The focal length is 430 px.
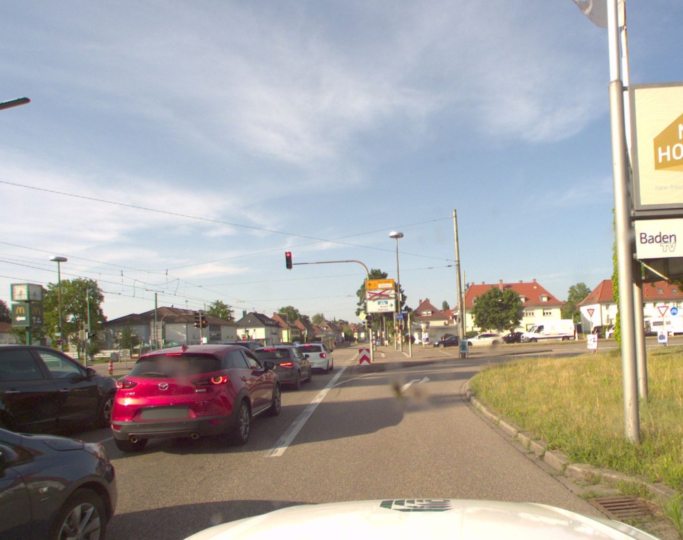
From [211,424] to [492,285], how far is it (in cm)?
6792

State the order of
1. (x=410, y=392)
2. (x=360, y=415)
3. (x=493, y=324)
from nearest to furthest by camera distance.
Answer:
(x=360, y=415) < (x=410, y=392) < (x=493, y=324)

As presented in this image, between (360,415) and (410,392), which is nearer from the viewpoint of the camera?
(360,415)

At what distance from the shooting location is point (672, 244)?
4.71m

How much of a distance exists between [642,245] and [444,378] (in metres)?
11.3

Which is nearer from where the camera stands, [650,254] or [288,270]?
[650,254]

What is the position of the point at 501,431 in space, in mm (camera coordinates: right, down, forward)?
(2585, 2534, 6294)

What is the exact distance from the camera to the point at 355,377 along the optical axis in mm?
17319

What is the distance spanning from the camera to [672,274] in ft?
22.1

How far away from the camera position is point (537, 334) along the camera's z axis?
144ft

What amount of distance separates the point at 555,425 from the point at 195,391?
199 inches

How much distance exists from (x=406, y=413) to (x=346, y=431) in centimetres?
190

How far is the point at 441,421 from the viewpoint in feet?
24.0

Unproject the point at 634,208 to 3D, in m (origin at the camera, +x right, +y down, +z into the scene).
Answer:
(3.55, -0.75, 4.86)

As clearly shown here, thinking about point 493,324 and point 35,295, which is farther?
point 493,324

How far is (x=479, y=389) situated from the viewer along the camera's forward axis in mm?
9812

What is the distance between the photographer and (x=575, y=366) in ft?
48.0

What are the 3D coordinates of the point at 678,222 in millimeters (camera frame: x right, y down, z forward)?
(4585, -674, 5338)

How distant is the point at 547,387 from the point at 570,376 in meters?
3.34

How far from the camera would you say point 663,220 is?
4785 millimetres

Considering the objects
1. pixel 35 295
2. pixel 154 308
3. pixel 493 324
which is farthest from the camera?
pixel 154 308

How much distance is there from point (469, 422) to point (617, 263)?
12.3ft

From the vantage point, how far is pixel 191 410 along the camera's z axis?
601 cm
